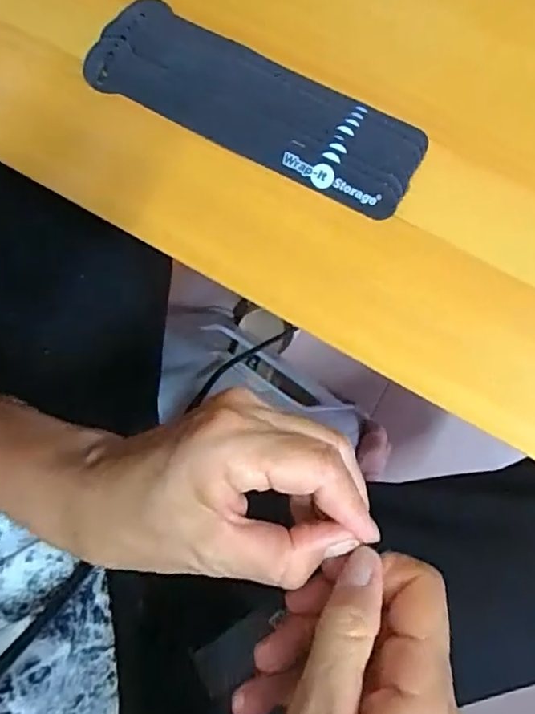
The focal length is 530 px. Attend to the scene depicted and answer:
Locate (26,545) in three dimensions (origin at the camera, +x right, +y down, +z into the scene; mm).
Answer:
(-102, 76, 291)

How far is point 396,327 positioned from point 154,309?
0.324 m

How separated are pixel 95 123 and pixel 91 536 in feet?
0.707

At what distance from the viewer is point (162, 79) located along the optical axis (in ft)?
0.976

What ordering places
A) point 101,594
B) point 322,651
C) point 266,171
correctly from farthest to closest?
point 101,594 → point 266,171 → point 322,651

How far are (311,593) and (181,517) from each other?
0.066 metres

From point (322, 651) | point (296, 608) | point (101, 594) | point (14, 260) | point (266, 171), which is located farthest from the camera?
point (14, 260)

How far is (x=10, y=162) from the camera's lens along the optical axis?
32.0 cm

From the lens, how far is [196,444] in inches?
8.67

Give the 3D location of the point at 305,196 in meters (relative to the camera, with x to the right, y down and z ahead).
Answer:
(0.021, -0.088, 0.276)

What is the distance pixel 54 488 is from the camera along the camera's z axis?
257 millimetres

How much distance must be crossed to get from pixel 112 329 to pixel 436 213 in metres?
0.371

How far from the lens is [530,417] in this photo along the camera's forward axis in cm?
24.8

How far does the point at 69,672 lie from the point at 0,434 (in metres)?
0.106

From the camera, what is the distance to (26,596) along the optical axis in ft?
0.923

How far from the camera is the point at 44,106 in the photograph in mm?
321

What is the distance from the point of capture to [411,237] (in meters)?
0.262

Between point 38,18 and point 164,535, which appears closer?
point 164,535

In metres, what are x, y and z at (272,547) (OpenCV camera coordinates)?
(0.006, 0.067, 0.231)

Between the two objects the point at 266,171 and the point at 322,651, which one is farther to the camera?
the point at 266,171

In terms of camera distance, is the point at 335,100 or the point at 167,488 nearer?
the point at 167,488

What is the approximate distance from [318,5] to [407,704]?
33.6 cm

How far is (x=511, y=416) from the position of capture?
0.820 feet
